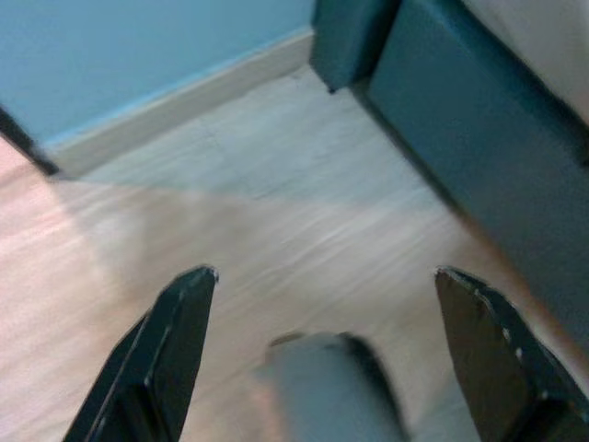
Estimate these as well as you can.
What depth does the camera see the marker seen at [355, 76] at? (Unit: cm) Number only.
No marker in this image.
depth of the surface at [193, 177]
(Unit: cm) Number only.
56.3
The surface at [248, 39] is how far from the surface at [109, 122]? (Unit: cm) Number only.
22.8
